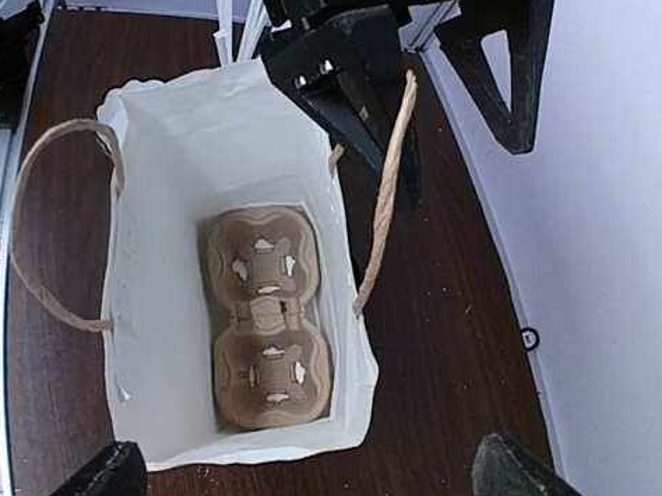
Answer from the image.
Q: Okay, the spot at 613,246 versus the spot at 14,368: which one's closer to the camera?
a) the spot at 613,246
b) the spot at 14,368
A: b) the spot at 14,368
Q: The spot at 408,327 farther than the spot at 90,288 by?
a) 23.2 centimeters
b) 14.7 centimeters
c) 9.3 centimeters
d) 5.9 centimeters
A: b) 14.7 centimeters
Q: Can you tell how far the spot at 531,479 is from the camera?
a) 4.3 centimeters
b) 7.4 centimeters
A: b) 7.4 centimeters
